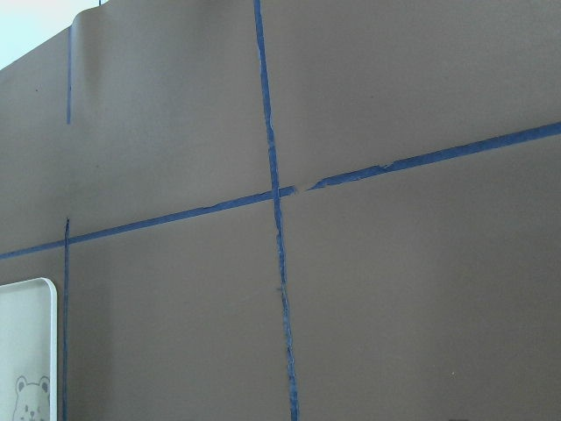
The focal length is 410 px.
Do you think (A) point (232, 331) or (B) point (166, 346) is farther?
(B) point (166, 346)

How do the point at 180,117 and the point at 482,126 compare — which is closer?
the point at 482,126

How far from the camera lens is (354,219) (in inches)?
16.61

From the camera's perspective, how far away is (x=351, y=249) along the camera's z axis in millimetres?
419

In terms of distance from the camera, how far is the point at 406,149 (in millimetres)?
405

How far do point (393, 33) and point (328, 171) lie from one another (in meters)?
0.16

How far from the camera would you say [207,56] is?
559 mm

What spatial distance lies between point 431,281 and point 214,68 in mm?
386

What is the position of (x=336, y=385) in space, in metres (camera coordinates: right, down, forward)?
(0.055, 0.178, 0.408)

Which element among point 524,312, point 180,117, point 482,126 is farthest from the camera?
point 180,117

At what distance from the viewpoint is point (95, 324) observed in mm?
603

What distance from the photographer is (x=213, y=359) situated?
488 millimetres

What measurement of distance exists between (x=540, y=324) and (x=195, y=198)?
1.313 feet

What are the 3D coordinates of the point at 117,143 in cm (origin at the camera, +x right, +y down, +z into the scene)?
(-25.5, -10.2, 63.1)

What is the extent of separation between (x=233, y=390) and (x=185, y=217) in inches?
8.82

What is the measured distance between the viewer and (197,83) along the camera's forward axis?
56.1 cm

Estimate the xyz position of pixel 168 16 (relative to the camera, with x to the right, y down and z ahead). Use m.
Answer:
(-0.170, -0.291, 0.611)

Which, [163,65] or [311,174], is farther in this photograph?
[163,65]

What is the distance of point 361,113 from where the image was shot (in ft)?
1.42

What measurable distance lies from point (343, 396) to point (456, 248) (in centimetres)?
18.3

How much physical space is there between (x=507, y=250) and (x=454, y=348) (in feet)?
0.32

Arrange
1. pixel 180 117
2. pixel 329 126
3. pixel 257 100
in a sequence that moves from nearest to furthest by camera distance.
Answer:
pixel 329 126
pixel 257 100
pixel 180 117

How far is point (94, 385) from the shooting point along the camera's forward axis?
23.08 inches
